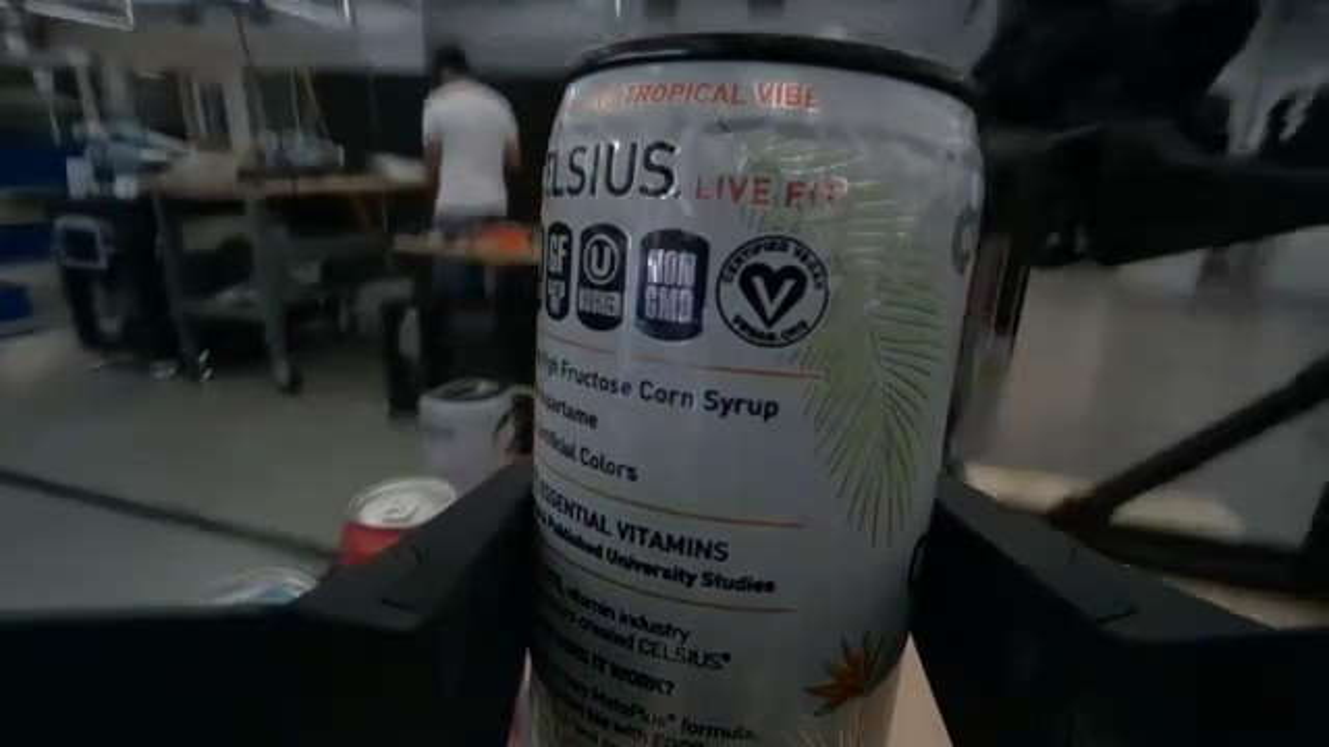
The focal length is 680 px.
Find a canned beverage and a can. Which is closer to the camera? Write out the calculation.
Canned beverage: at (399, 505), depth ≈ 36.5 cm
Can: at (763, 167), depth ≈ 6.6 cm
Depths: 6.6 < 36.5
Closer: can
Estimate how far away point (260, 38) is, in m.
3.931
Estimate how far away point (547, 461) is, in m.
0.083
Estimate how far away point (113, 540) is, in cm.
199.0
